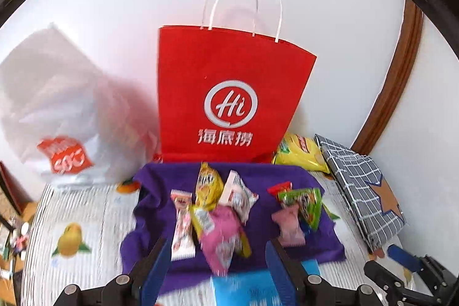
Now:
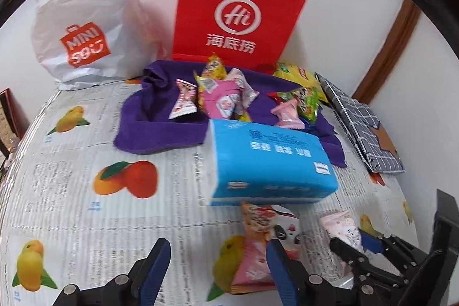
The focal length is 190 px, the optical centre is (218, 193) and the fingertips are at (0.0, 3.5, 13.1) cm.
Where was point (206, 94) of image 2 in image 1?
[203, 236]
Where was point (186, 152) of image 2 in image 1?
[191, 294]
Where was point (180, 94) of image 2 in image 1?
[177, 219]
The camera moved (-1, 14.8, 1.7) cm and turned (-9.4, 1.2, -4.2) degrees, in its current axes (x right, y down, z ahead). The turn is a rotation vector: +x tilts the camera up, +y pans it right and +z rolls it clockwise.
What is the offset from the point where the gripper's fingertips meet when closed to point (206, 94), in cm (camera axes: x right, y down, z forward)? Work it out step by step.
Same point in image 1: (203, 236)
Lens distortion: too large to triangulate
Depth by eye ≈ 22.6 cm
Right of the camera ≈ -1.6 cm
Down from the camera ≈ -13.2 cm
Offset = (right, down, depth) - fingertips = (-1.6, -13.2, 22.6) - (0.0, 3.5, 13.1) = (-1.6, -16.7, 9.5) cm
Would the fingertips close on that exact spot? no
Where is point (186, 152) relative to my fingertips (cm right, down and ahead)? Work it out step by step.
Same point in image 1: (191, 294)
Lens distortion: too large to triangulate
Depth by eye ≈ 24.3 cm
Right of the camera ≈ -4.1 cm
Down from the camera ≈ -5.4 cm
Offset = (right, down, depth) - fingertips = (-4.1, -5.4, 24.3) - (0.0, 3.5, 13.1) = (-4.1, -8.9, 11.2) cm
Would the fingertips close on that exact spot? no
